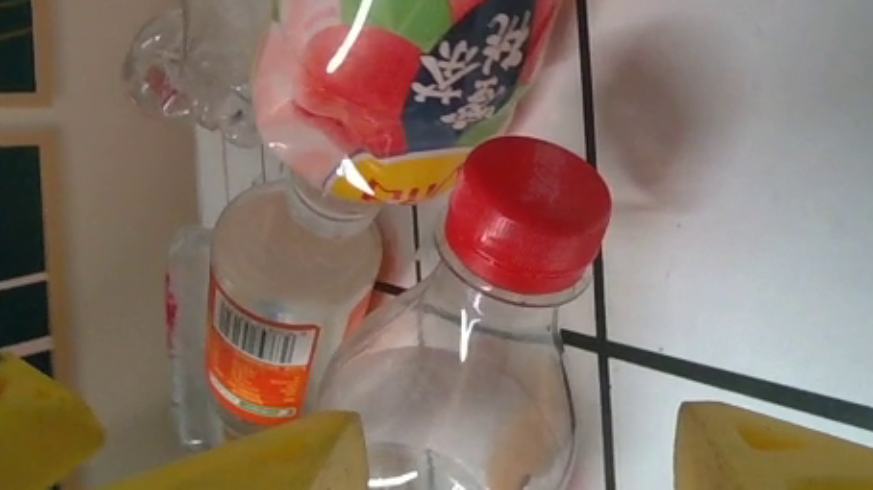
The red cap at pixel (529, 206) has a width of 2.8 centimeters.
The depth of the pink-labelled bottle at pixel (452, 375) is 15.5 centimeters.
